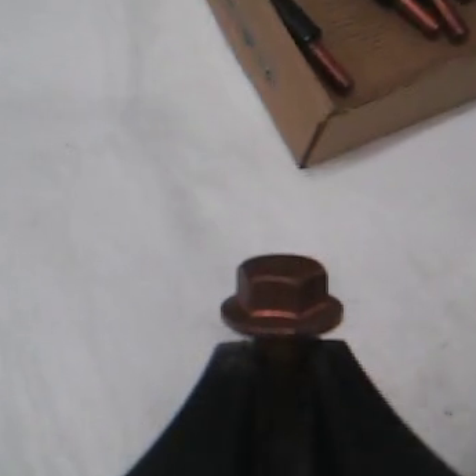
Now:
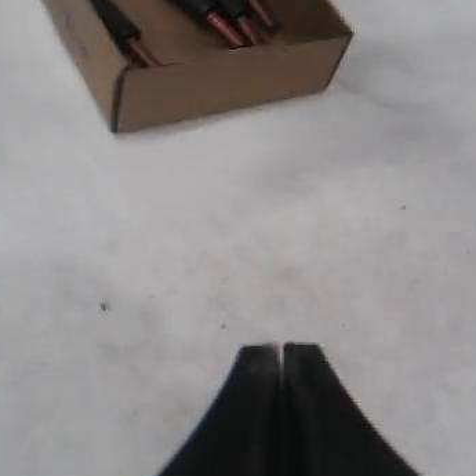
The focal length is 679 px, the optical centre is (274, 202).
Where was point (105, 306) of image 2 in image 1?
out of view
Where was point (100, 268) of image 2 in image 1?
hidden
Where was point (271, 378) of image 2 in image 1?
on the gripper
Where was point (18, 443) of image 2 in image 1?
out of view
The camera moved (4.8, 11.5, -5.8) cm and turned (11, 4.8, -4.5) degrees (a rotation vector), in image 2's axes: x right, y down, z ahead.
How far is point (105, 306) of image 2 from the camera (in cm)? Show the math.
In image 1: out of view, so can't triangulate
Estimated depth ~ 29.6 cm
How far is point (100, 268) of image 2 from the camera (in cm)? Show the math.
In image 1: hidden, so can't triangulate
Estimated depth ~ 30.5 cm
